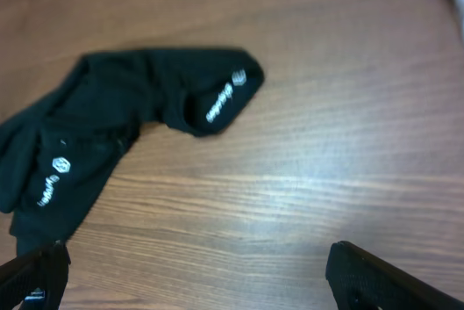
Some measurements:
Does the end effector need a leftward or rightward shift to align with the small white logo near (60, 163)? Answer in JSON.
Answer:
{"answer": "left"}
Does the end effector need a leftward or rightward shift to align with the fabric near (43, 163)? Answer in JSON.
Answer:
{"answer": "left"}
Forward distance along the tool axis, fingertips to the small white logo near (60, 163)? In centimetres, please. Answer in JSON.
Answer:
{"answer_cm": 29.0}
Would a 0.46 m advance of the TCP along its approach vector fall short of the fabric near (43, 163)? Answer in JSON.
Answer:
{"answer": false}
